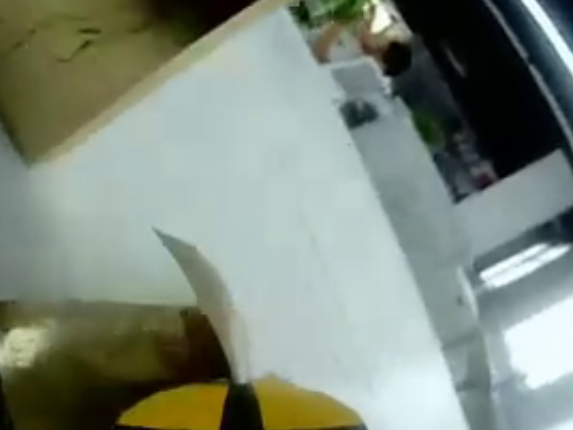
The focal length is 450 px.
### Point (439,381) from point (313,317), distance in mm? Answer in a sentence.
The distance of point (439,381) from point (313,317) is about 616 millimeters.

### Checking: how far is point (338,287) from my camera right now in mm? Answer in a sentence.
Point (338,287) sits 534 millimeters from the camera.

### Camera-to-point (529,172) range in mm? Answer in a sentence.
The distance from the camera to point (529,172) comes out to 4866 millimeters.

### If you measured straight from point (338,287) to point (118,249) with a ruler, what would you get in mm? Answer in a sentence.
Point (338,287) and point (118,249) sit about 347 millimeters from each other.

